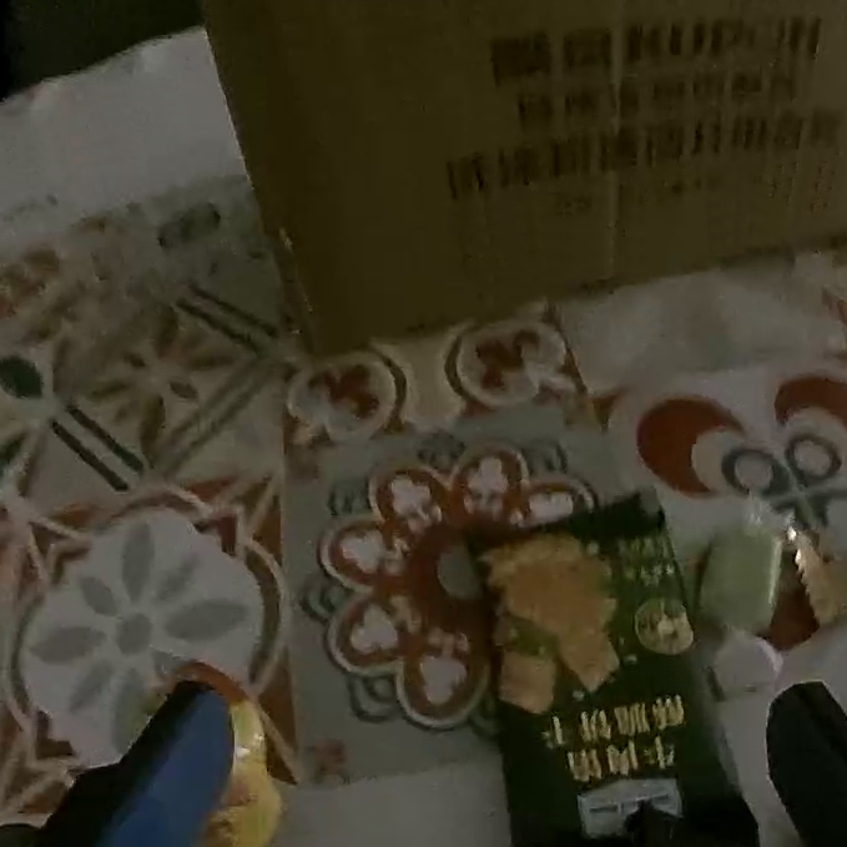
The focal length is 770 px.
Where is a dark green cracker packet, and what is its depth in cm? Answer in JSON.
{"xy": [600, 691], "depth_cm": 15.4}
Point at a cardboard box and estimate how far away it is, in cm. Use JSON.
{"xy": [551, 55], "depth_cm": 17.4}
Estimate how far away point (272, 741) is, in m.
0.163
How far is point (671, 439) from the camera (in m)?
0.208
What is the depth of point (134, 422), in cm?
23.0
